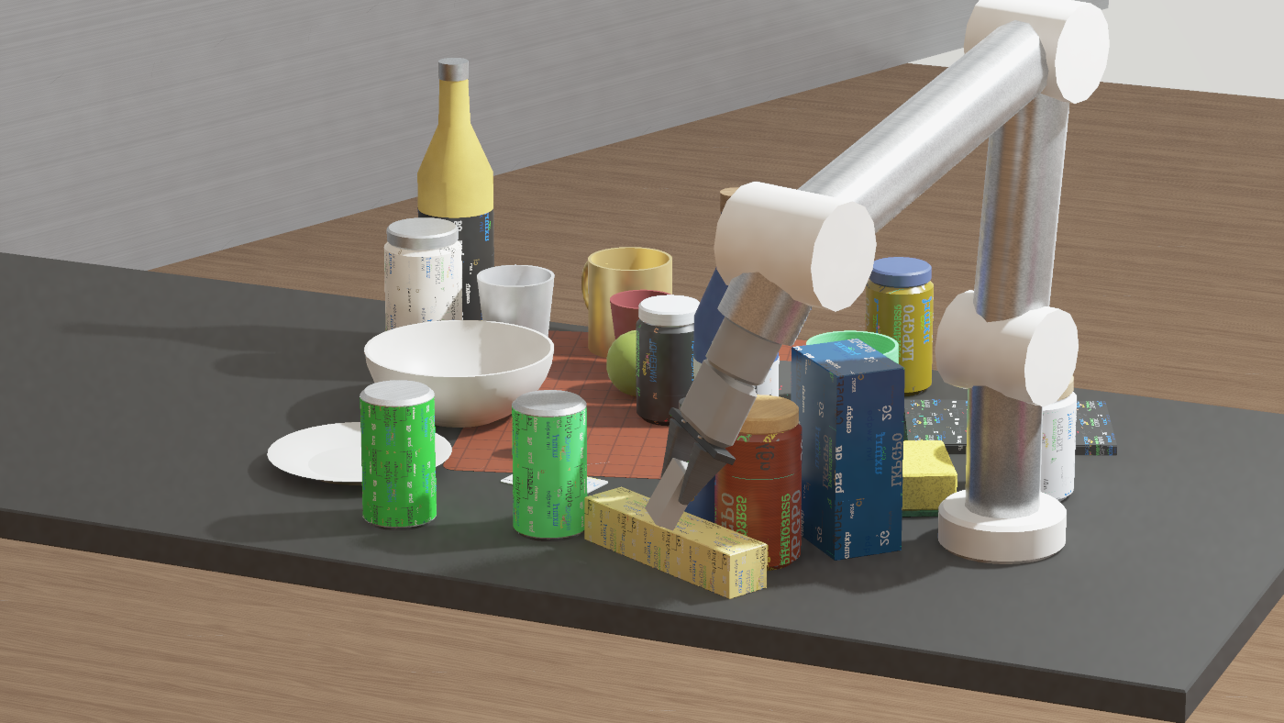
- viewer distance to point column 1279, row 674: 5.28 meters
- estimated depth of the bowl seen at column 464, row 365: 3.96 meters
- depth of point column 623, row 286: 4.04 meters
